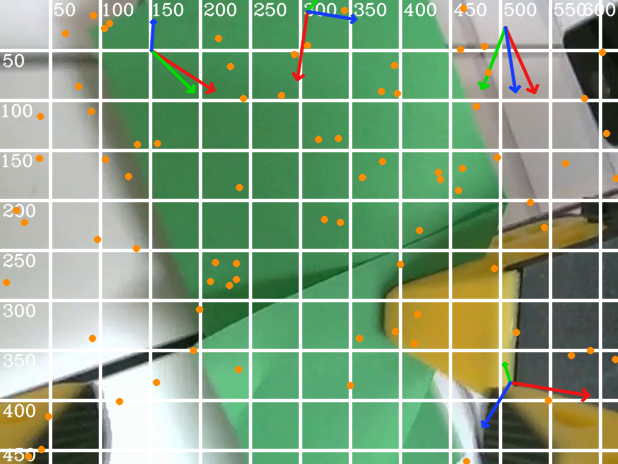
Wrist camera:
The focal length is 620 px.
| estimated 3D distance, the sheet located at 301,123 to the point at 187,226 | 4.5 cm |
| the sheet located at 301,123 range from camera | 17.7 cm |
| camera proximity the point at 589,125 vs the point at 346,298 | the point at 346,298 |
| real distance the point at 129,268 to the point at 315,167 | 6.7 cm |
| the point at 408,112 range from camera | 17.5 cm |
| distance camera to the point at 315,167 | 17.8 cm |
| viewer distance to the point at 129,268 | 19.3 cm |
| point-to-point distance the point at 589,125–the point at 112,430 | 34.9 cm |
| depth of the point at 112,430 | 18.0 cm |
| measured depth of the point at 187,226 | 18.1 cm |
